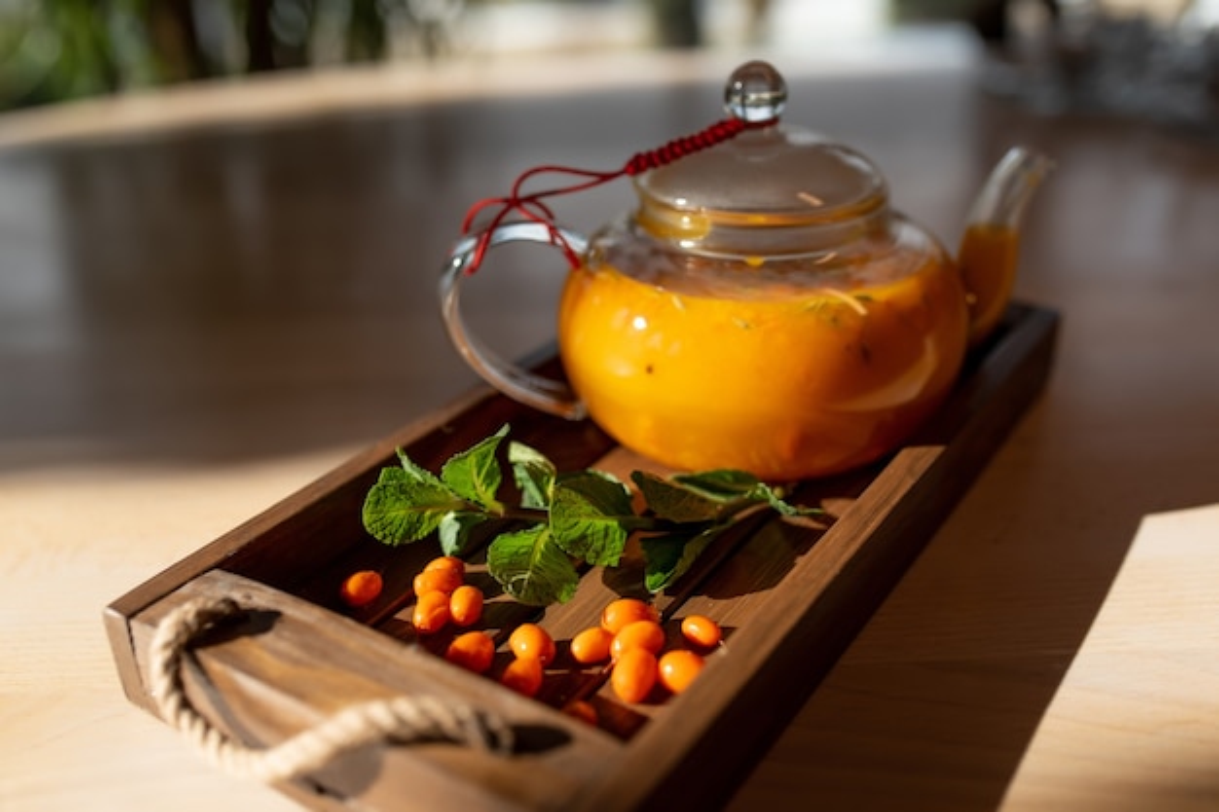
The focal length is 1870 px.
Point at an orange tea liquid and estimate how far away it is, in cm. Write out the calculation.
Position in the image: (762, 367)
Edges: (567, 370), (957, 367)
Apparent size = √((957 - 567)² + (370 - 367)²) = 390 px
True size ≈ 12.6 cm
Depth = focal length × true size / apparent size = 1870 × 12.6 / 390 = 60.4 cm
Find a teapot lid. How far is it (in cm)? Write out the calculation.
Position in the image: (768, 166)
Edges: (637, 176), (883, 178)
Apparent size = √((883 - 637)² + (178 - 176)²) = 246 px
True size ≈ 8.1 cm
Depth = focal length × true size / apparent size = 1870 × 8.1 / 246 = 61.6 cm
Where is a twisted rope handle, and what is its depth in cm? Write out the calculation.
Position in the image: (312, 738)
Edges: (152, 680), (511, 750)
Apparent size = √((511 - 152)² + (750 - 680)²) = 366 px
True size ≈ 9.4 cm
Depth = focal length × true size / apparent size = 1870 × 9.4 / 366 = 48.0 cm
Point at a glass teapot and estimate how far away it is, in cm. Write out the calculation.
Position in the image: (762, 302)
Edges: (452, 337), (1013, 267)
Apparent size = √((1013 - 452)² + (337 - 267)²) = 565 px
True size ≈ 18.5 cm
Depth = focal length × true size / apparent size = 1870 × 18.5 / 565 = 61.2 cm
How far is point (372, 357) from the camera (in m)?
0.788
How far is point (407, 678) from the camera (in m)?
0.500
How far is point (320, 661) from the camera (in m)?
0.508
